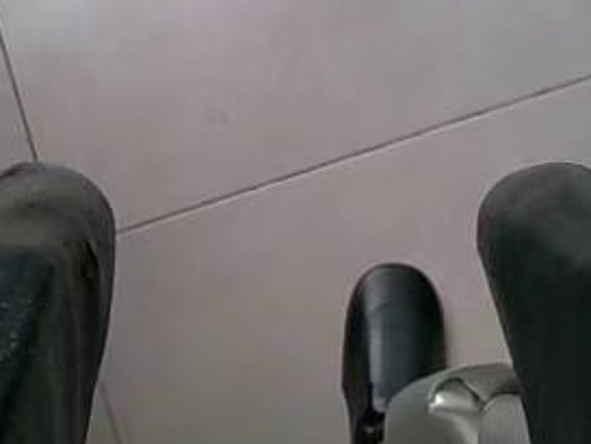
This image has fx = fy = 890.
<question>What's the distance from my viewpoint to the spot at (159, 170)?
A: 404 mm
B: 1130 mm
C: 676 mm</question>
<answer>C</answer>
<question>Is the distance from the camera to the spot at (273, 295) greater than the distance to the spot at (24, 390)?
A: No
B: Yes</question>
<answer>B</answer>
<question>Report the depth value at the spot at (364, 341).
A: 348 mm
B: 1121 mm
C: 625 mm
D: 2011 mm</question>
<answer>C</answer>
